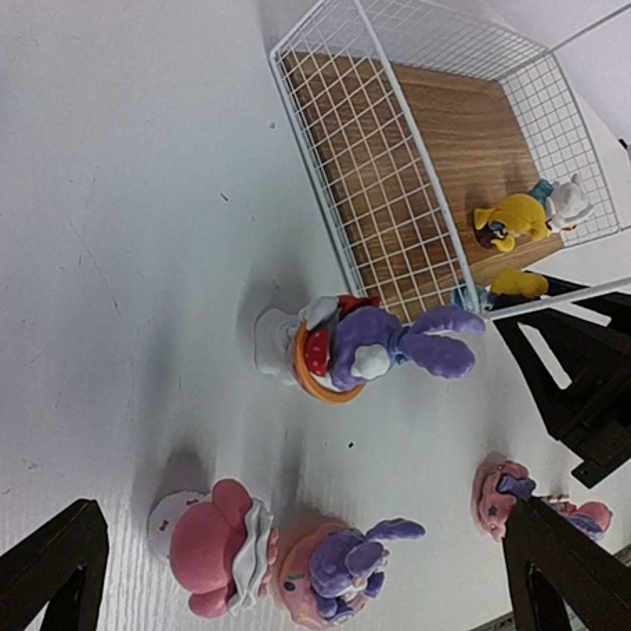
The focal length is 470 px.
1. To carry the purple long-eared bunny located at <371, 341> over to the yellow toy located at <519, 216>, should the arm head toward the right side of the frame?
yes
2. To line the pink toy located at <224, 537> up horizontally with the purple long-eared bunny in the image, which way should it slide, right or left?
right
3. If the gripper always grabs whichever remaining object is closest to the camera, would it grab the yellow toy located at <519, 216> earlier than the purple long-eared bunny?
no
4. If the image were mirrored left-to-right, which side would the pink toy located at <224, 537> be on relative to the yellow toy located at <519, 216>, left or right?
right
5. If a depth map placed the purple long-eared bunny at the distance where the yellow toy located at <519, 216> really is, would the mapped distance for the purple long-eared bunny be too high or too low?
too high
